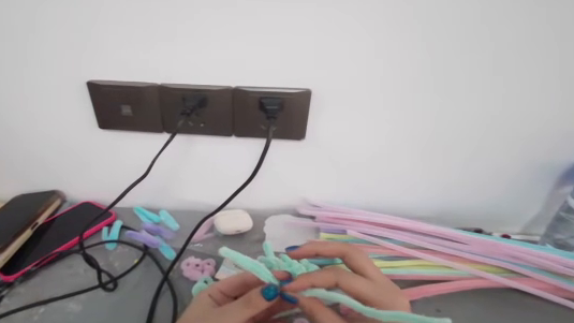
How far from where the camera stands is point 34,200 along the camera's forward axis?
499mm

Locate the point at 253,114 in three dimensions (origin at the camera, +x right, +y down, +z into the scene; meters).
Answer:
(-0.041, -0.074, 0.371)

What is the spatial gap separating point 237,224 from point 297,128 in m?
0.193

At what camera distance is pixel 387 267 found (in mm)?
423

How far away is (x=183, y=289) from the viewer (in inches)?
15.27

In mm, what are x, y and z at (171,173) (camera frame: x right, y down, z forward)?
(-164, 19, 458)

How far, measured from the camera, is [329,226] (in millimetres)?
455

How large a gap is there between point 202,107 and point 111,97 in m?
0.107

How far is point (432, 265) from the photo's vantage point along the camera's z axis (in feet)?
1.383

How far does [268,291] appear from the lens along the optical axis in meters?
0.281

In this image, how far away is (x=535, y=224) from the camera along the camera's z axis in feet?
1.681

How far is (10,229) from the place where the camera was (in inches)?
17.39

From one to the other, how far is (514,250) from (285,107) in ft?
1.043

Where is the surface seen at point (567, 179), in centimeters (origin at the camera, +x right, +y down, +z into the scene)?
(32.6, 2.0, 45.7)

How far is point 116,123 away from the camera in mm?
384
